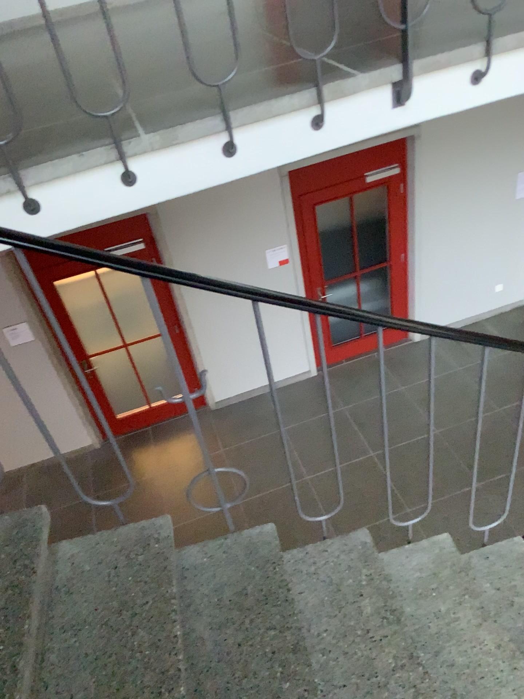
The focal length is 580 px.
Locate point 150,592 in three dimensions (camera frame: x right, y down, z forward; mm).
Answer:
(-278, 629, 1447)

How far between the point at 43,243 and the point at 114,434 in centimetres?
52

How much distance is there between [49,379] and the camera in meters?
1.31

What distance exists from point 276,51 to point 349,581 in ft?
6.11

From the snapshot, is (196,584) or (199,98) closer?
(196,584)

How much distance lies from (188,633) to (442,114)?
1762mm

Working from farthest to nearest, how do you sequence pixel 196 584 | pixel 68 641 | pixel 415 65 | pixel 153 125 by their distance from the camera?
pixel 415 65
pixel 153 125
pixel 196 584
pixel 68 641

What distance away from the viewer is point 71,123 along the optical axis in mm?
1854

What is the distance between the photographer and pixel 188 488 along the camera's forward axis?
1.62 meters

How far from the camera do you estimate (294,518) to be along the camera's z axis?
1.80 metres

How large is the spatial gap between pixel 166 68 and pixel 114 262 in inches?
60.3

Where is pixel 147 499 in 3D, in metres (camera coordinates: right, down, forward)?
(-0.32, 0.44, 1.62)

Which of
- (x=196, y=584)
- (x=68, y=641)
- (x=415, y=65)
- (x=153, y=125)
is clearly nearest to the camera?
(x=68, y=641)

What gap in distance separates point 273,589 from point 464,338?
85 centimetres

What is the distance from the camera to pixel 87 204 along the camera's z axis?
1712mm

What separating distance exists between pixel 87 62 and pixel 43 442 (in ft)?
6.32

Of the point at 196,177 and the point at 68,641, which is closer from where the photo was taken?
the point at 68,641

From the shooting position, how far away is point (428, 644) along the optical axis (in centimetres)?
167

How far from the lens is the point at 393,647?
1.56m

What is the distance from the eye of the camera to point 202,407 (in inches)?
57.6

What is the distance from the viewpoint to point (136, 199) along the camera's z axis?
1.76 metres

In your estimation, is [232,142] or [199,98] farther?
[199,98]

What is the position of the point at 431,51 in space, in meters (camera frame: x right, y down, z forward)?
(0.59, -1.00, 1.98)
